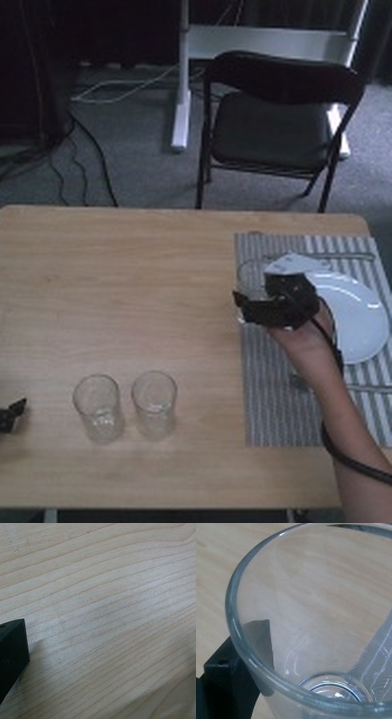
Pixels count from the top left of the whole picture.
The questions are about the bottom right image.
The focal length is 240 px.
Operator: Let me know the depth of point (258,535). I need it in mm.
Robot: Depth: 370mm.
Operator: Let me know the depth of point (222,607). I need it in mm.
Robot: Depth: 285mm.
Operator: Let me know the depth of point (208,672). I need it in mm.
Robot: Depth: 73mm.
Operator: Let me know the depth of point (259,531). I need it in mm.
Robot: Depth: 378mm.
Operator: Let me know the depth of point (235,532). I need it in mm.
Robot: Depth: 377mm.
